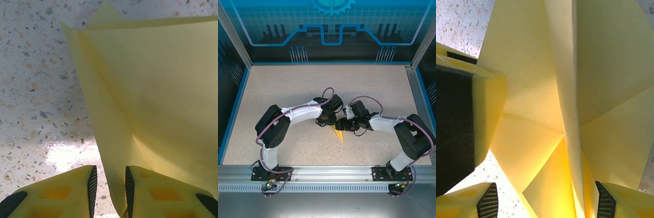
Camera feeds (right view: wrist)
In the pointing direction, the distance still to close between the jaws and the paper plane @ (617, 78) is 2.8 centimetres.
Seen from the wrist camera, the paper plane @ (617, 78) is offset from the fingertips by 3.1 centimetres to the right.
